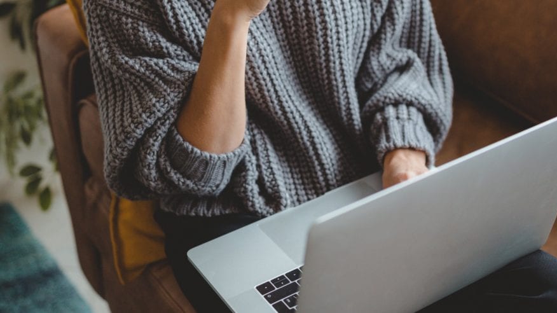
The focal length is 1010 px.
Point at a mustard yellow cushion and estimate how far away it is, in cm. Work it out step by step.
Location: (134, 236)
Opposite edges: (132, 201), (136, 277)
Apparent span = √((136 − 132)² + (277 − 201)²) = 76 px
Real span ≈ 9.8 cm
Distance = focal length × real span / apparent span = 1010 × 9.8 / 76 = 130.2 cm
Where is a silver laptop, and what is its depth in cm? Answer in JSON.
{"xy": [402, 230], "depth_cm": 92.1}
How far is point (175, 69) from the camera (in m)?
1.130
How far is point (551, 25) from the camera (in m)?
1.416
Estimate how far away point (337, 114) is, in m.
1.274
